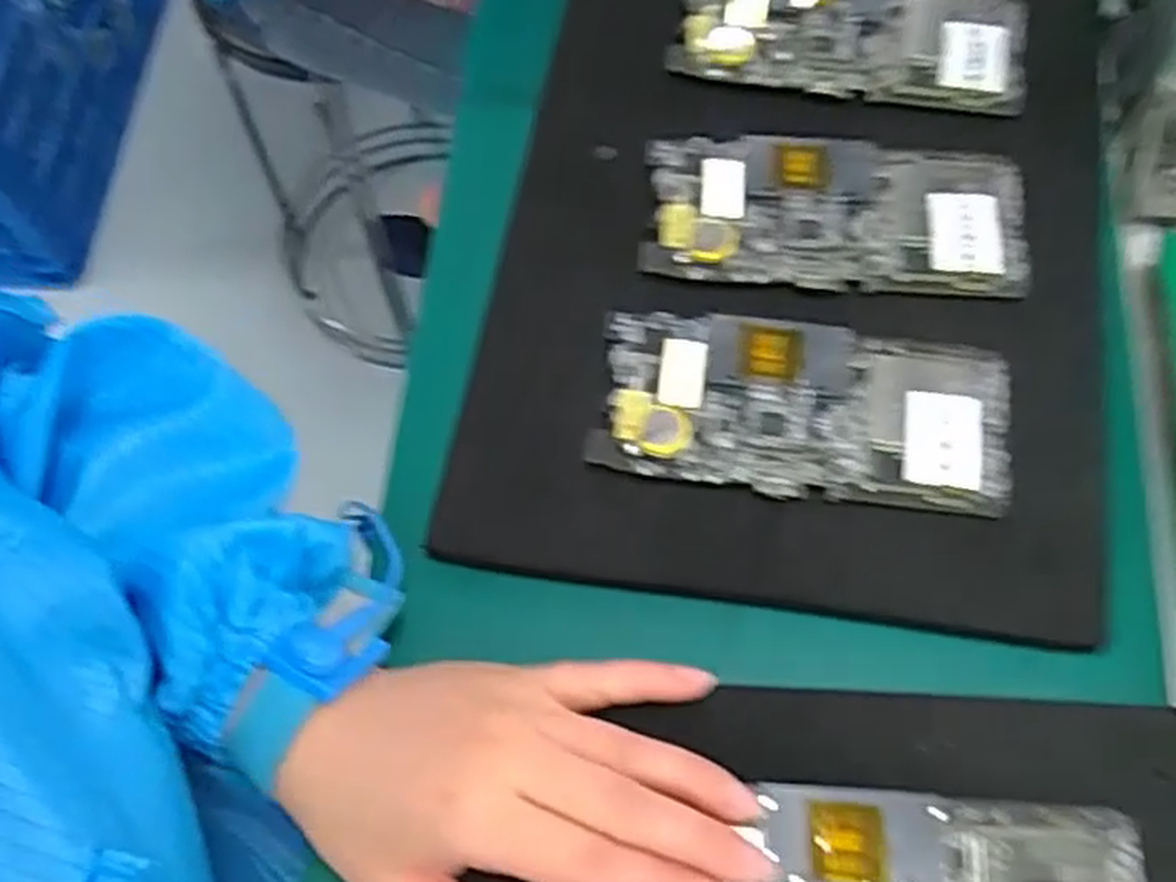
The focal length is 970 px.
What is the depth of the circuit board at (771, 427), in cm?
37.4
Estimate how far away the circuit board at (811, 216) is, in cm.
40.4
